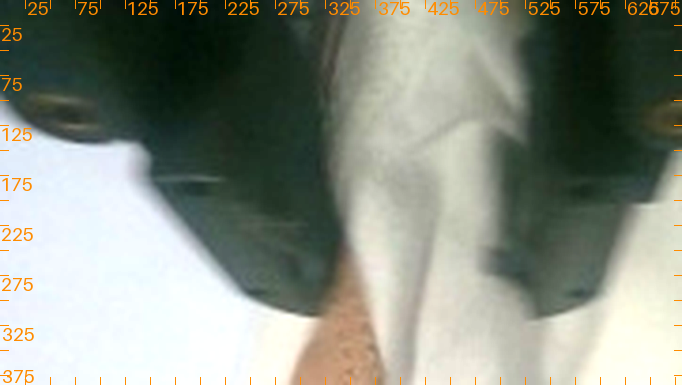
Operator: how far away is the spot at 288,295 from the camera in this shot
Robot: about 9.5 cm
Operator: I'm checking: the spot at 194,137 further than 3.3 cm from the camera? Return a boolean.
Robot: true
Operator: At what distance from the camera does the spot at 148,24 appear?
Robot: about 7.5 cm
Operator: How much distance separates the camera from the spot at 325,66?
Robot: about 9.2 cm
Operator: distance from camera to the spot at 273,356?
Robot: about 10.4 cm
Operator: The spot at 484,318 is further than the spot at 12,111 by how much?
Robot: about 2.1 cm
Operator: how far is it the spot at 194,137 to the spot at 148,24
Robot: about 1.0 cm
